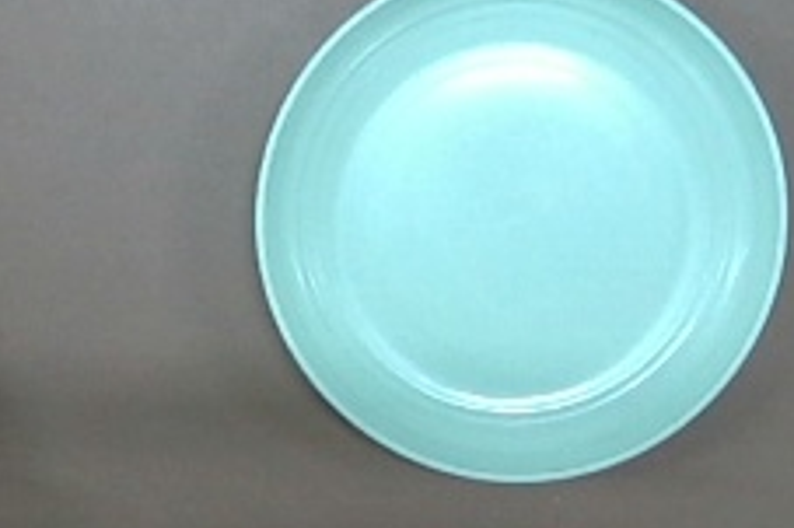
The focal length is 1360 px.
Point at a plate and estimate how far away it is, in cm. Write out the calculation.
Pixel: (519, 215)
Endpoints: (253, 220), (788, 220)
Size in pixels = 788 - 253 = 535 px
Actual size: about 19.9 cm
Depth = focal length * actual size / size in pixels = 1360 * 19.9 / 535 = 50.6 cm
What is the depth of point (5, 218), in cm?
53.1
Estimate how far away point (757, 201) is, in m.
0.506
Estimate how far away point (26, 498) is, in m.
0.543
